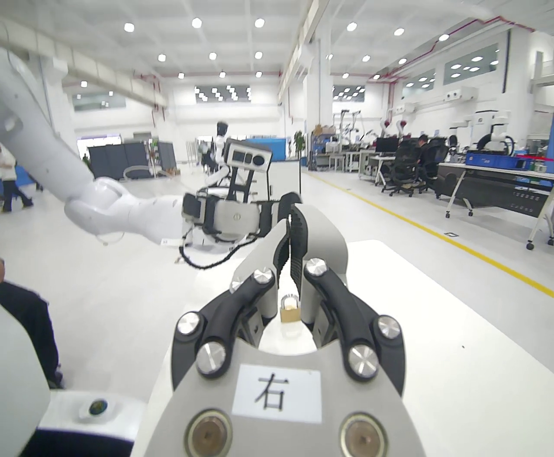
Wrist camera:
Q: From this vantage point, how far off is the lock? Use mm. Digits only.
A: 441
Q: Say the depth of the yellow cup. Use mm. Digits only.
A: Not visible
